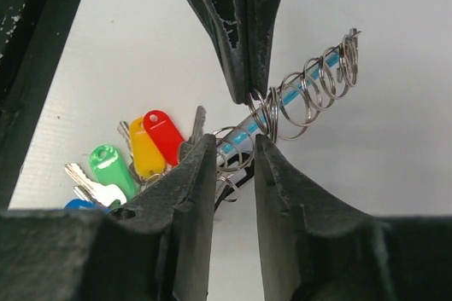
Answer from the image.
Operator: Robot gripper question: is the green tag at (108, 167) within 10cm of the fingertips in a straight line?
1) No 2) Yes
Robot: 1
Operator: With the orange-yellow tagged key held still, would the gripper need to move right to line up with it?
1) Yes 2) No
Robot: 2
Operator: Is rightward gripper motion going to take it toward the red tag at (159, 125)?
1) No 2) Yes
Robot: 1
